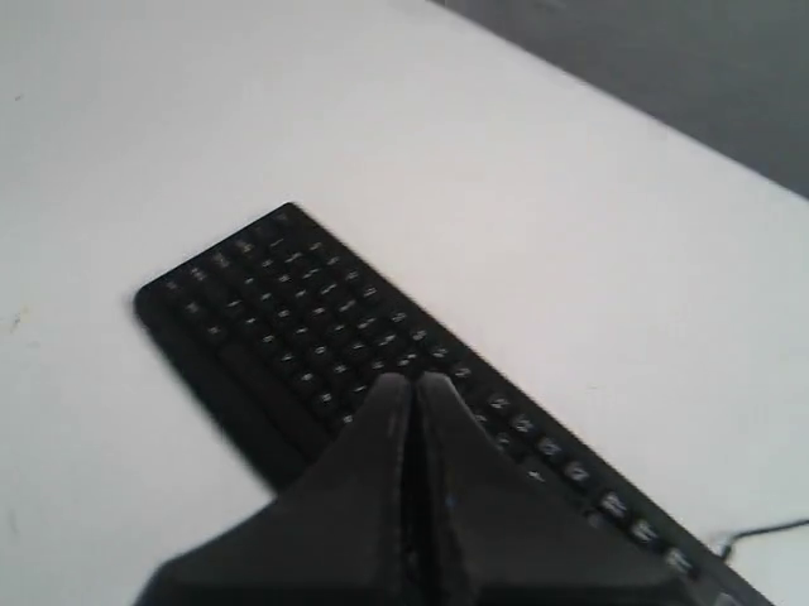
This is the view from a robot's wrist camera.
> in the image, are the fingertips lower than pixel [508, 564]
No
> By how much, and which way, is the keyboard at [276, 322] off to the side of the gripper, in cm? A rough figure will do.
Left by 8 cm
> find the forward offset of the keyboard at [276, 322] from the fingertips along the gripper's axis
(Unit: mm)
Roughly 273 mm
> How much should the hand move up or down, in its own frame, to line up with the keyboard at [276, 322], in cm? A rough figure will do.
Down by 10 cm
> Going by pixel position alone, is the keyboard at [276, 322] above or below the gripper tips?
Above
